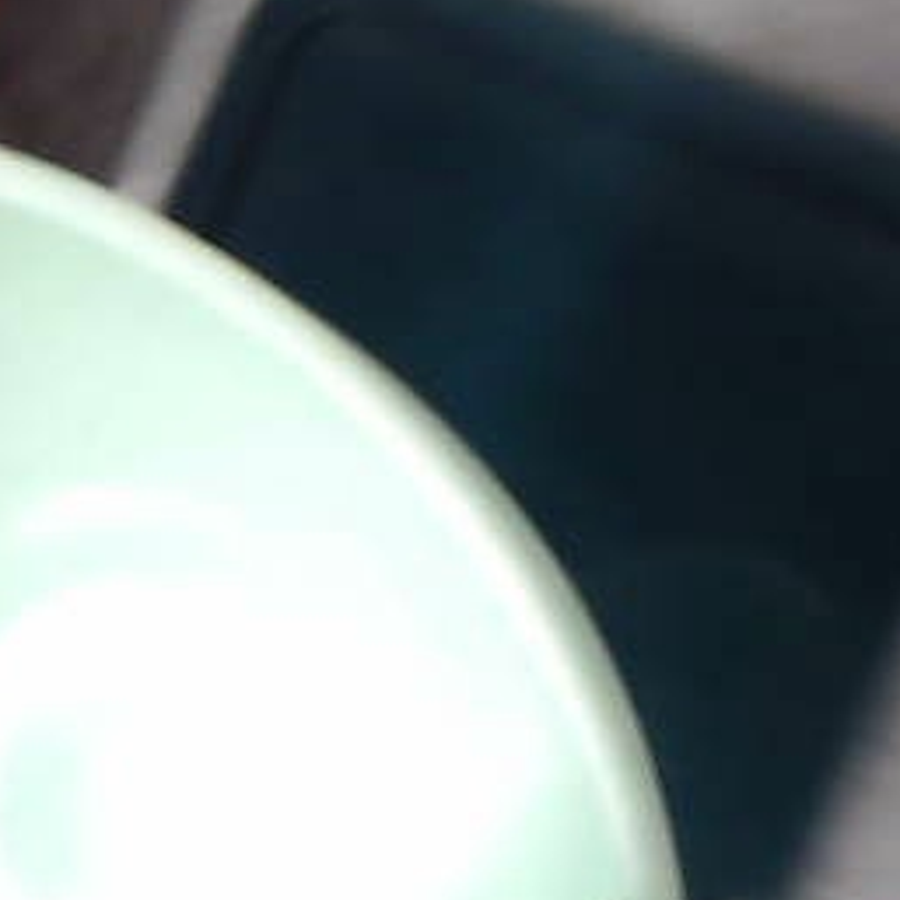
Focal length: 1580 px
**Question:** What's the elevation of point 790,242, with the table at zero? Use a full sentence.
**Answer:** Measured up from the table, point 790,242 is at 0.0 cm.

